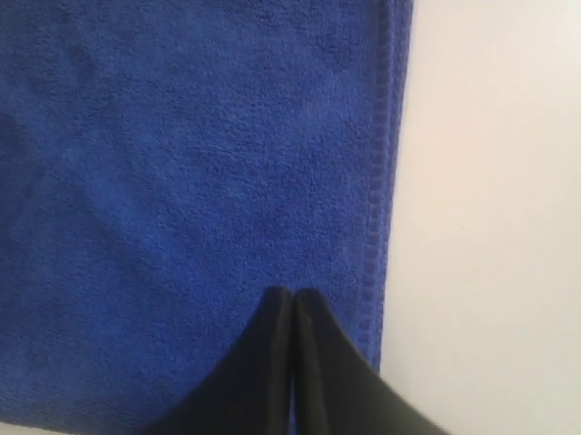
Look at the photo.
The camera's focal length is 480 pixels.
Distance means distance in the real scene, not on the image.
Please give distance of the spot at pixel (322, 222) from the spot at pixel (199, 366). Around 7.1 centimetres.
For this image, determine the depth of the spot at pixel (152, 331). Around 18.6 centimetres.
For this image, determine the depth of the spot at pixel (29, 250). Around 19.1 centimetres.
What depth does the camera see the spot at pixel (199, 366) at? Around 18.4 centimetres.
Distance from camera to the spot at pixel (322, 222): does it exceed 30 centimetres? Nope.
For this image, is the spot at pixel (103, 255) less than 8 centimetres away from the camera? Nope.
